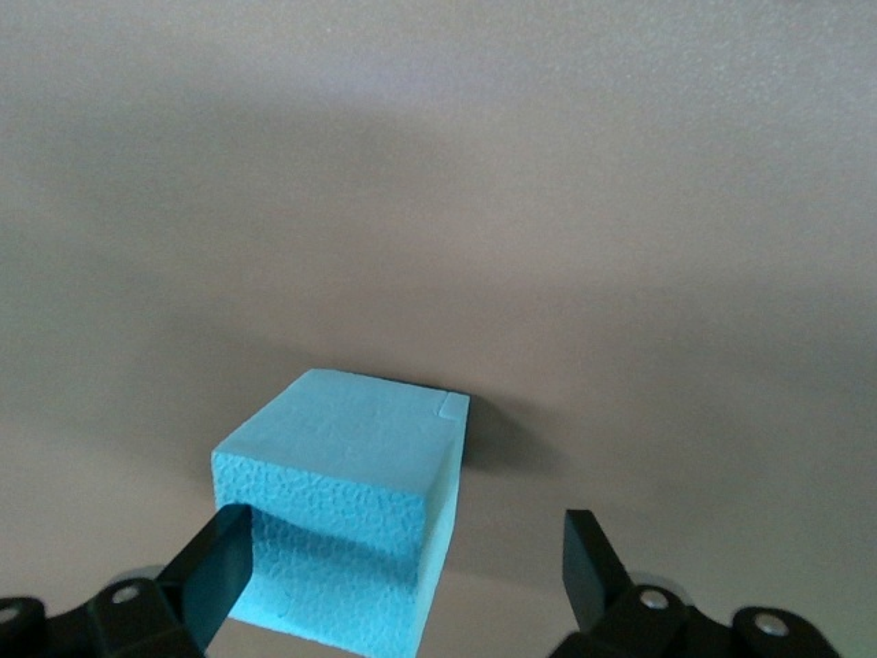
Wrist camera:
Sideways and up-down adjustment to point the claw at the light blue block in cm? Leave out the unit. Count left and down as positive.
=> [+1.5, -3.0]
